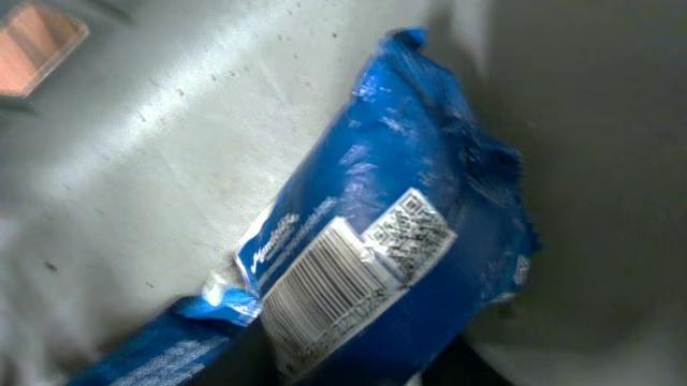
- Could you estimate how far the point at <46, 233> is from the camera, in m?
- That's 0.110 meters.
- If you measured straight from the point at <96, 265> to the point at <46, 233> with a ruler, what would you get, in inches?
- roughly 0.7 inches
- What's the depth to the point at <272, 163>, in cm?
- Maybe 10.0 centimeters.
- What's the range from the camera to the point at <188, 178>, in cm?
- That's 10.3 centimeters.
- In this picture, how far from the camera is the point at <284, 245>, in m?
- Looks like 0.072 meters.
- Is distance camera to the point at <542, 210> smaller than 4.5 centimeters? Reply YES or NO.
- NO.
